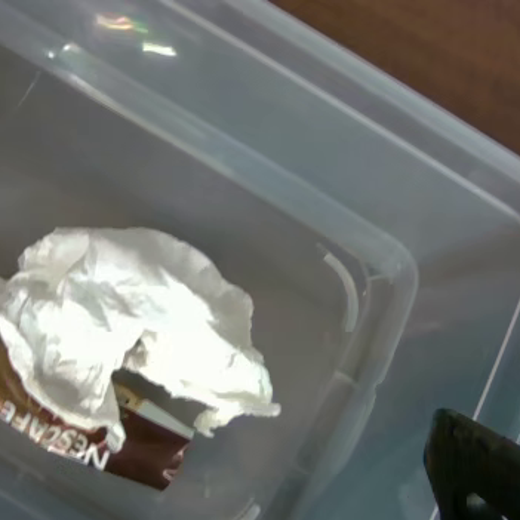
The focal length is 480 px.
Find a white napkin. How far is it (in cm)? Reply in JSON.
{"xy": [114, 301], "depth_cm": 17.1}
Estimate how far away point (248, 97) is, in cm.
19.4
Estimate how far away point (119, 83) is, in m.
0.243
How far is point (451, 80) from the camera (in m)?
0.279
